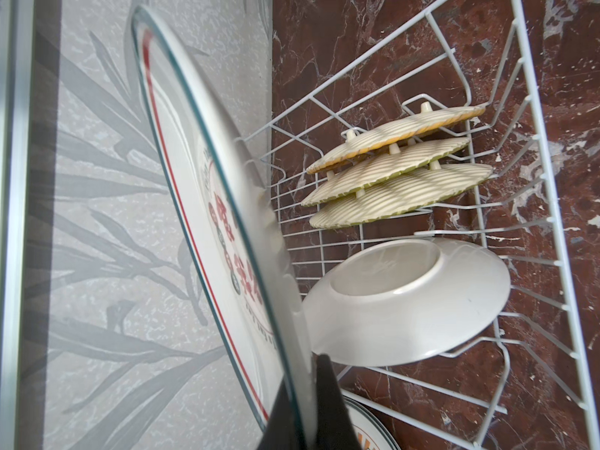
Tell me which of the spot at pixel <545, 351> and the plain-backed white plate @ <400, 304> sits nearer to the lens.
the plain-backed white plate @ <400, 304>
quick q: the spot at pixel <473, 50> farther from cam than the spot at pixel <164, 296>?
no
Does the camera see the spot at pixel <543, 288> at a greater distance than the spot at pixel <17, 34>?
no
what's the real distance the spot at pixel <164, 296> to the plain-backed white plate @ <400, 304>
17.0 in
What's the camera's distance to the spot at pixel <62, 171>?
15.3 in
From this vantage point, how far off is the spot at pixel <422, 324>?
6.9 in
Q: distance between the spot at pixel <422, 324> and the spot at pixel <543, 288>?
6.3 in
